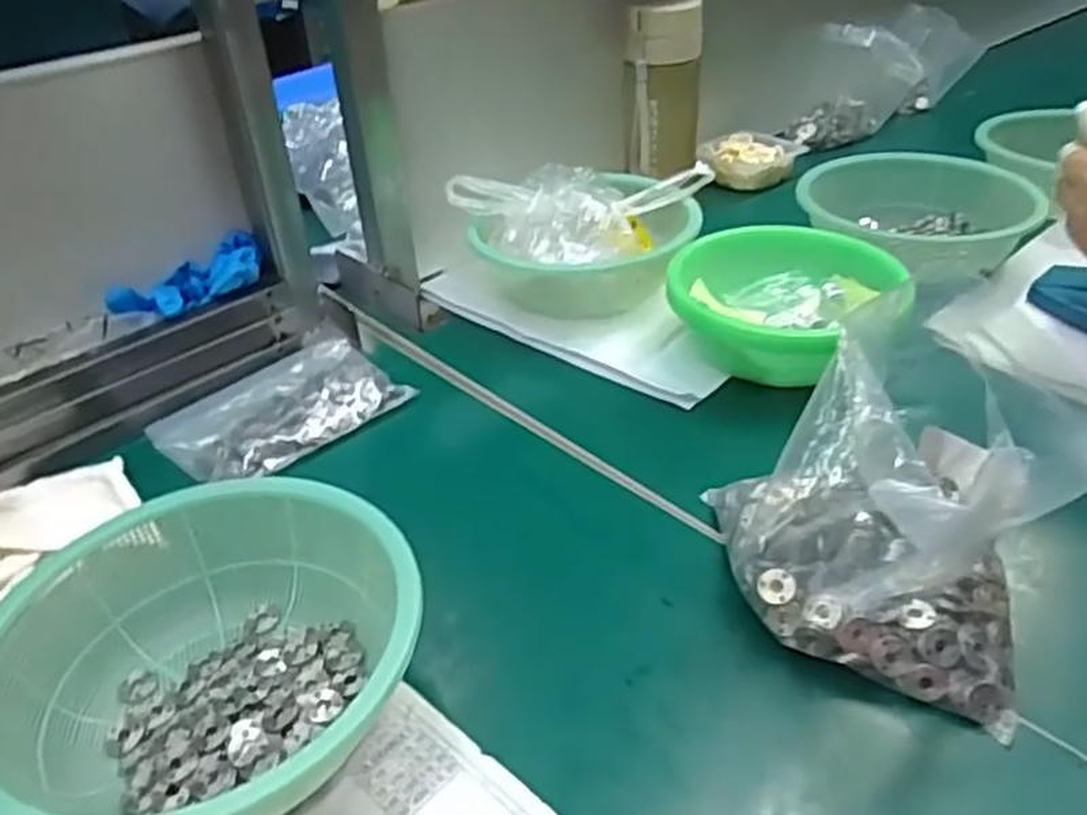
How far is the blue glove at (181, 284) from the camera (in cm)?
61.5
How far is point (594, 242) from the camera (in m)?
0.67
